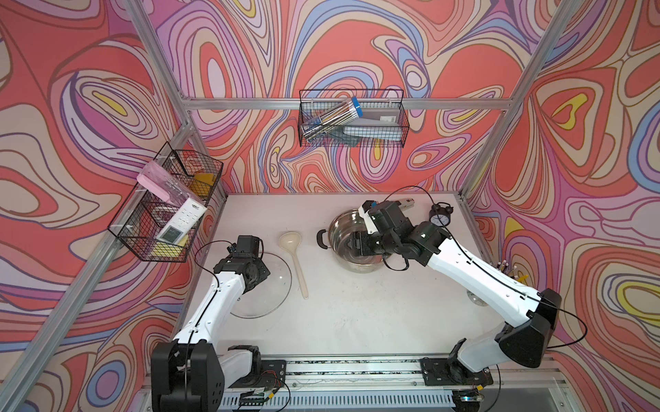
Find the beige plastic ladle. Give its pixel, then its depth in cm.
(303, 285), 92.2 cm
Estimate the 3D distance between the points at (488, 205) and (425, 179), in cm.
29.3
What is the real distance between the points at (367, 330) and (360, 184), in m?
0.67
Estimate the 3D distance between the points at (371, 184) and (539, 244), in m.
0.68
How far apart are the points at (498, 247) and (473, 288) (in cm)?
68.9
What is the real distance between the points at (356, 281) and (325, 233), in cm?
21.1
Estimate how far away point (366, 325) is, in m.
0.84
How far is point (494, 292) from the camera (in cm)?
44.0
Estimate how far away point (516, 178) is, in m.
0.90
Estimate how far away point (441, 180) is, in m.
1.23
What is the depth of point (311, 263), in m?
0.99
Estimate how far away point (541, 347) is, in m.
0.40
